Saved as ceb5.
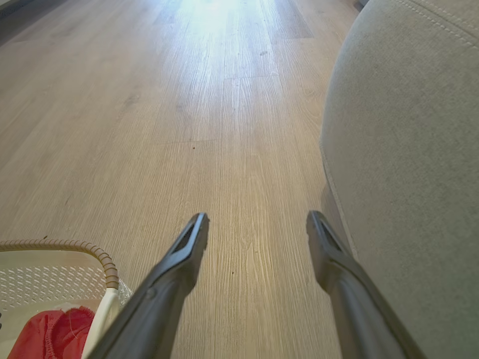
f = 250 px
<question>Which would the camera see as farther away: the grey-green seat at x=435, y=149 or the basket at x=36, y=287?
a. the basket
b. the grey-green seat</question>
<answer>a</answer>
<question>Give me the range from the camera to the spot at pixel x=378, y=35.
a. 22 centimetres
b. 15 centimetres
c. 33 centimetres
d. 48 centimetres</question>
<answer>a</answer>
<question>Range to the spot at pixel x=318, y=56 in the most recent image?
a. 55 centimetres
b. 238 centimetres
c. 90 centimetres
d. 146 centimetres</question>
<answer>c</answer>
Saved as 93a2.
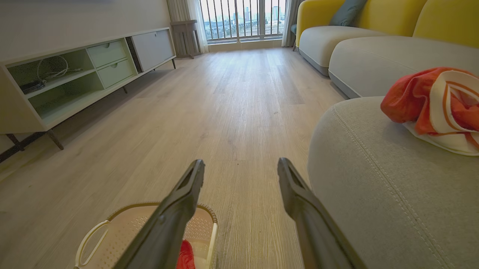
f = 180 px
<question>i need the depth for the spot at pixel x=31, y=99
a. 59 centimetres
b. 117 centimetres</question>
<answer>b</answer>
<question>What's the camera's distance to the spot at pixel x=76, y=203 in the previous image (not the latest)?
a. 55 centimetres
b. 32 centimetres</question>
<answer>a</answer>
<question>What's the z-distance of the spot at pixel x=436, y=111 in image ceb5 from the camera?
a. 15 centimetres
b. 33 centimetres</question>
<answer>a</answer>
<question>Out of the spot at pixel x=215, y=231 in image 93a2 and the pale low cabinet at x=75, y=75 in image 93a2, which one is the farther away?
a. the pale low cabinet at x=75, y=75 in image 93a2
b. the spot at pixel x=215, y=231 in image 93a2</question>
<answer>a</answer>
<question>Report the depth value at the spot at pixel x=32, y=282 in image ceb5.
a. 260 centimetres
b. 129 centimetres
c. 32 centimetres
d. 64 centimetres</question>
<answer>c</answer>
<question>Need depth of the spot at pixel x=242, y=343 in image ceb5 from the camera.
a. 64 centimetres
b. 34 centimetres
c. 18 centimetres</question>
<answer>b</answer>
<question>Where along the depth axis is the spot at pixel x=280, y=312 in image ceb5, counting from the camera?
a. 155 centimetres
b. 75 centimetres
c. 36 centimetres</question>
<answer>c</answer>
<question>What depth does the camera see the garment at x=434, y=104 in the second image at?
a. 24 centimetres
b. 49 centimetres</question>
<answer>a</answer>
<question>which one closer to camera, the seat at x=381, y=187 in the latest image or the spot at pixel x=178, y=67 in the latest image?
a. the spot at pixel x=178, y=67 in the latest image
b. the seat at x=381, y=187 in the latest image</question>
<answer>b</answer>
